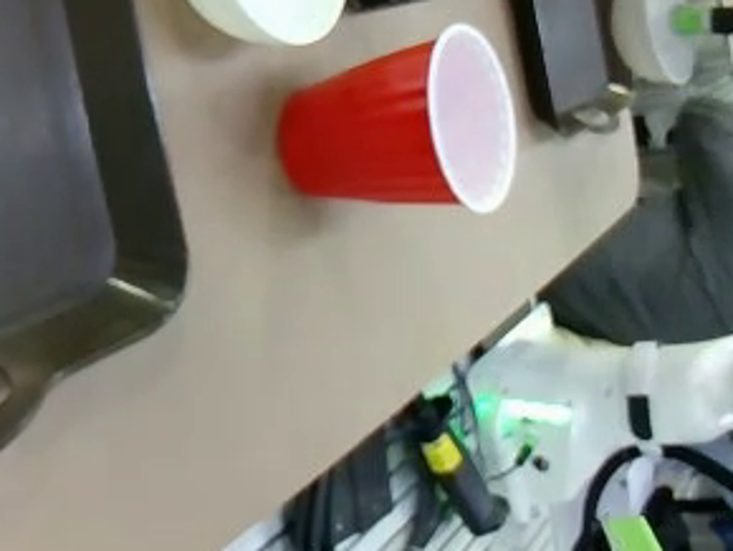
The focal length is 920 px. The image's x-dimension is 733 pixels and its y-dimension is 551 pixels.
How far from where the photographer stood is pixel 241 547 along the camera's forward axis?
70.3 centimetres

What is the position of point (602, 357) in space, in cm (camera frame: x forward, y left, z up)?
(101.8, -26.9, -9.5)

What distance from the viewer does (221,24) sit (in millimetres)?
428

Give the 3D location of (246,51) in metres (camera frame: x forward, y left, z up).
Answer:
(0.487, 0.065, 0.122)

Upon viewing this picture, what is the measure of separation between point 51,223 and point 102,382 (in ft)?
0.25

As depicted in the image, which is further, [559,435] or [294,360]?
[559,435]

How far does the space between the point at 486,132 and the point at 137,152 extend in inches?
7.97

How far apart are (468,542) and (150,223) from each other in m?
0.72

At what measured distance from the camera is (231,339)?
0.48 m

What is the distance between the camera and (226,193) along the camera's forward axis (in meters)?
0.47

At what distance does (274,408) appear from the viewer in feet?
1.66

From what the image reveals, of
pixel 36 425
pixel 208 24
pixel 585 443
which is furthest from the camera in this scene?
pixel 585 443

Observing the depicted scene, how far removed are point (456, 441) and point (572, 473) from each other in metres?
0.22

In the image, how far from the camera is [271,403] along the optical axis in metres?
0.50

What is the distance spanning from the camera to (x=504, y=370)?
1038mm

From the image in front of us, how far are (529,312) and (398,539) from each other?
37.1 centimetres

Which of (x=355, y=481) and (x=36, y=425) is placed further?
(x=355, y=481)

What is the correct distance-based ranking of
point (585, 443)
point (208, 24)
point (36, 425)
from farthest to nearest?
point (585, 443)
point (208, 24)
point (36, 425)

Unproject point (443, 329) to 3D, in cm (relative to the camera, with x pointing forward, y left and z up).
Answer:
(66.7, -5.7, -4.0)

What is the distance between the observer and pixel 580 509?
1.29 m

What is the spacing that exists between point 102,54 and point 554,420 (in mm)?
759

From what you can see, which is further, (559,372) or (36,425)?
(559,372)

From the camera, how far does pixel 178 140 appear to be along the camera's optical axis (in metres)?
0.44
